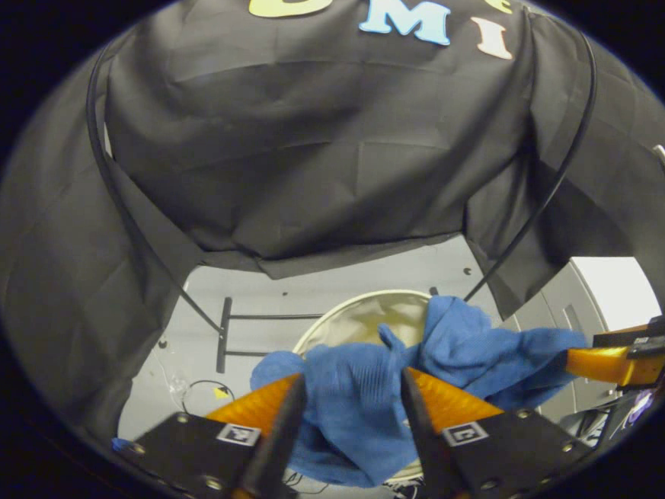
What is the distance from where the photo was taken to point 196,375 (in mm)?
651

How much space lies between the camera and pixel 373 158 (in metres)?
0.84

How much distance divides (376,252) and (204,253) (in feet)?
2.62

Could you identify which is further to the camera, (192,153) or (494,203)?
(494,203)

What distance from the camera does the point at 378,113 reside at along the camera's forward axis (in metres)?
0.71

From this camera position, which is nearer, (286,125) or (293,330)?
(286,125)

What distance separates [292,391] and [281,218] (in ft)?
2.87

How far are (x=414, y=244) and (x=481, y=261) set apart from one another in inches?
15.85

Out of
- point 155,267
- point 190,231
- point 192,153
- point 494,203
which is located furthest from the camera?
point 494,203

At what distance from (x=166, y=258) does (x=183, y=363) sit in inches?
17.94

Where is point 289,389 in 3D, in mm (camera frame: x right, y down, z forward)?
(-26, 89, 115)

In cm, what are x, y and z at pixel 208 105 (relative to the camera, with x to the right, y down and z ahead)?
(-39.4, -50.2, 55.1)

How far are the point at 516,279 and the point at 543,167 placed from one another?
0.66 meters

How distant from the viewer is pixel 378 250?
3.681 ft

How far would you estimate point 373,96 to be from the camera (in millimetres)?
666

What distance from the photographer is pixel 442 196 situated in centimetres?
102.9

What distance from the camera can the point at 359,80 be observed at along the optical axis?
615mm

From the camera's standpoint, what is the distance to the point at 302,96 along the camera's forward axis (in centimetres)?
62.1

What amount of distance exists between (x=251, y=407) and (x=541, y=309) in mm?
656

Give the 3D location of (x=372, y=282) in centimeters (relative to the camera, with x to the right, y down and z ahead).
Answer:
(17.2, 15.9, 101.9)

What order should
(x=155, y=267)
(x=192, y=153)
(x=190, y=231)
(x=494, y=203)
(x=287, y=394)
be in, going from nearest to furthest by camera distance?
(x=287, y=394)
(x=192, y=153)
(x=155, y=267)
(x=190, y=231)
(x=494, y=203)

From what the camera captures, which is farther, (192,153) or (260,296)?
(260,296)

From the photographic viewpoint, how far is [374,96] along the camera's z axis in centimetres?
66.7
